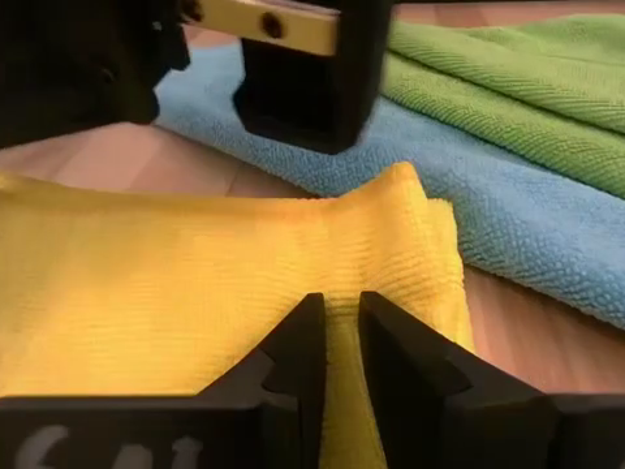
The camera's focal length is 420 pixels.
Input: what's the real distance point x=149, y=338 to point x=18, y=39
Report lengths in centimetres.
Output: 7.2 centimetres
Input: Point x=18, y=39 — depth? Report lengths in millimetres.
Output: 87 millimetres
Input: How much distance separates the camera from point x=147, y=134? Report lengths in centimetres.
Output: 15.8 centimetres
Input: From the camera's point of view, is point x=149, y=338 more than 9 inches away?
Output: no
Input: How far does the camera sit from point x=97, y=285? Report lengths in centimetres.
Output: 10.8 centimetres
